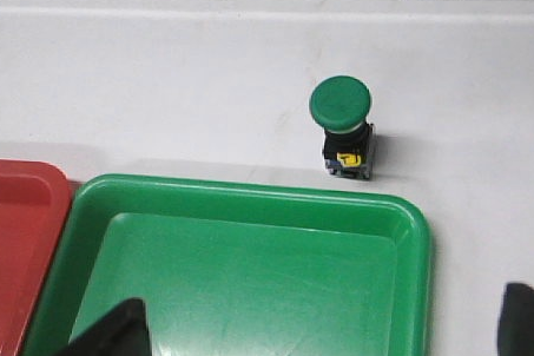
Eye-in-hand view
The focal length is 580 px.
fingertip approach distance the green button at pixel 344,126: 23.6 cm.
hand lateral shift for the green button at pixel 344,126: 1.1 cm to the right.
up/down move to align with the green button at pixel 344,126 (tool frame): 2.3 cm down.
